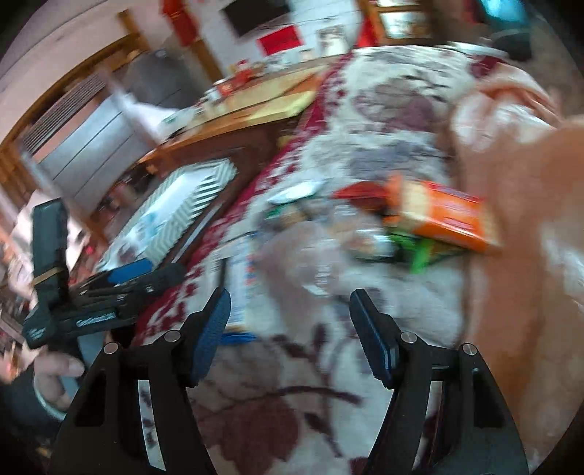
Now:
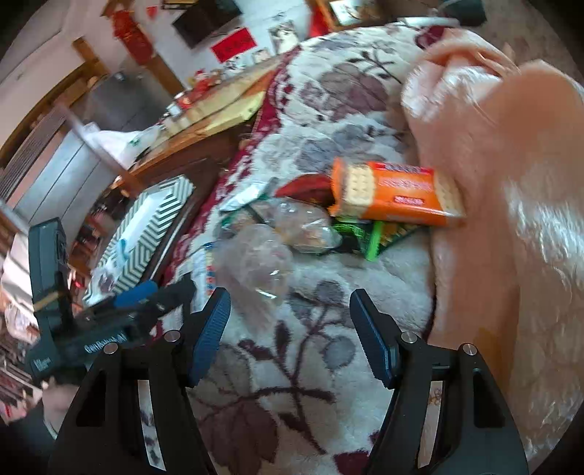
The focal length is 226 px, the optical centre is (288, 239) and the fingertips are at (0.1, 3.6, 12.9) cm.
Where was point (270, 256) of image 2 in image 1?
[323, 255]
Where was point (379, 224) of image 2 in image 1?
[427, 241]
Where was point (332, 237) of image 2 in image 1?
[386, 246]
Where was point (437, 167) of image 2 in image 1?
[483, 197]
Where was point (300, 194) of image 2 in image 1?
[356, 199]
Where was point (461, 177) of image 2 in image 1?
[503, 210]
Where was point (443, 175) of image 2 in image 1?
[487, 205]
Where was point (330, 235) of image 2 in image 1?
[383, 243]
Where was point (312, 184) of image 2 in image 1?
[369, 192]
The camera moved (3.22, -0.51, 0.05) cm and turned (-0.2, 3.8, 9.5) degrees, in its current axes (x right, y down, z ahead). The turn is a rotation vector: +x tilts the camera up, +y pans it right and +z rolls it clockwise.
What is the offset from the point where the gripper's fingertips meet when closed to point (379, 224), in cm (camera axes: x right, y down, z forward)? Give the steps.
Match in image 1: (427, 241)
Lens distortion: too large to triangulate
Estimated depth ≈ 17.6 cm
Right of the camera ≈ 7.5 cm
Down from the camera ≈ -1.2 cm
Offset = (right, down, depth) - fingertips = (7.5, -1.2, 17.6) - (0.1, 3.6, 12.9) = (7.4, -4.8, 4.7) cm
Between the fingers? no
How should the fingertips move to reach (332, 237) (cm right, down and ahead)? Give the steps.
Match in image 1: (386, 246)
Lens distortion: too large to triangulate
Estimated depth ≈ 17.2 cm
Right of the camera = (x - centre x) * depth / focal length = (332 - 288) * 17.2 / 226 = 3.3 cm
Down from the camera = (y - centre y) * depth / focal length = (237 - 239) * 17.2 / 226 = -0.2 cm
Offset = (right, down, depth) - fingertips = (3.3, -0.2, 17.2) - (0.1, 3.6, 12.9) = (3.2, -3.8, 4.3) cm
Between the fingers? no
